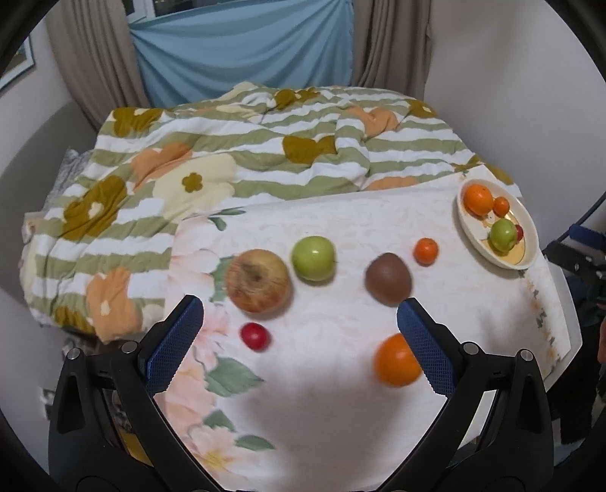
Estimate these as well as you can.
Give me the depth of the floral cloth at pixel 322,397. No need to be exact. Roughly 21 centimetres from the viewpoint.
How much distance separates the camera from the spot at 217,41? No need to be exact. Estimated at 94 centimetres.
How far is the spot at 132,220 from where the picture was taken? No need to be exact. It's roughly 61 centimetres from the lens.
Can you tell how far the spot at 402,355 is from the camera? No need to be exact. 19 centimetres or so.
Which is the closer of the two, the spot at 401,365 or the spot at 450,305? That's the spot at 401,365.
I'd like to know how much farther the spot at 347,322 is than the spot at 294,419 from where the camera is. No need to be exact. About 6 centimetres further away.
What is the true 3D distance from the spot at 132,220 to the spot at 402,355? No need to be exact. That's roughly 78 centimetres.
Determine the distance from the spot at 347,322 to the floral cloth at pixel 322,397. No need to be exact. It comes to 9 centimetres.
